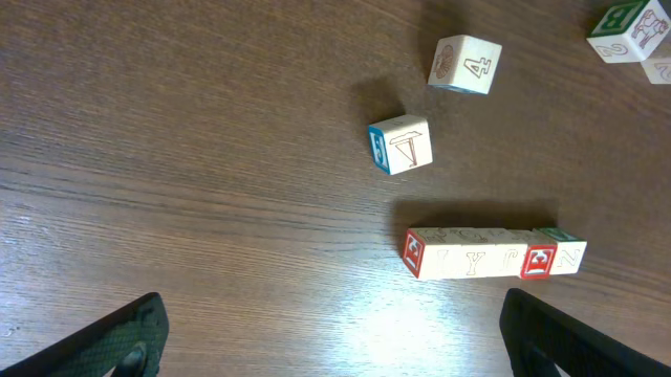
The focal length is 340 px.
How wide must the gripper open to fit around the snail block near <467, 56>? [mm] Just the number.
38
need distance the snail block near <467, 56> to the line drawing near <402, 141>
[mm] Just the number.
65
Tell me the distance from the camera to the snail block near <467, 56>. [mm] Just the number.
208
